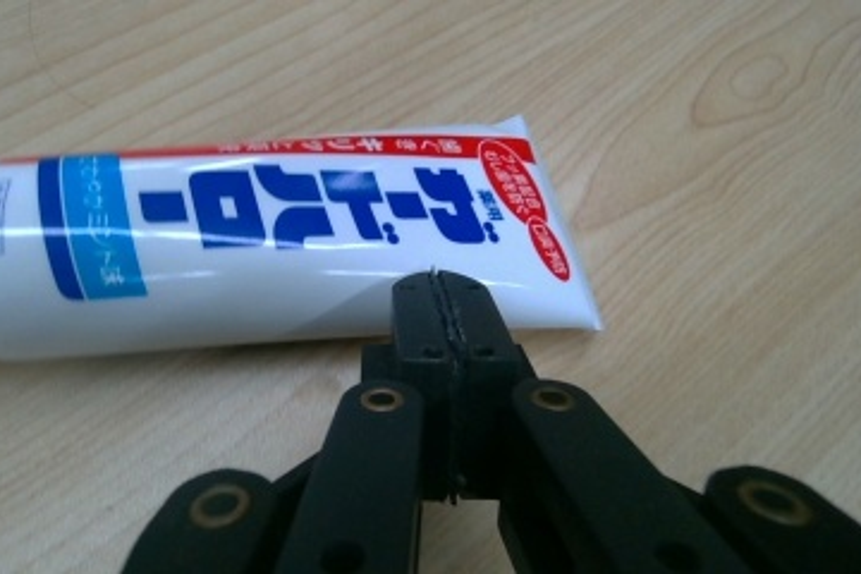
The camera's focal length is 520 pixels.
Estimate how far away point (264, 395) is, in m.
0.118
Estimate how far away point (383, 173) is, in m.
0.118
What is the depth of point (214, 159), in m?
0.108
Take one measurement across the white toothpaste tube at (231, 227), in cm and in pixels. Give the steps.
Real size ≈ 4.2 cm
Opposite edges: (227, 147), (237, 343)
Size in pixels = sqrt((237 - 227)^2 + (343 - 147)^2) = 196 px
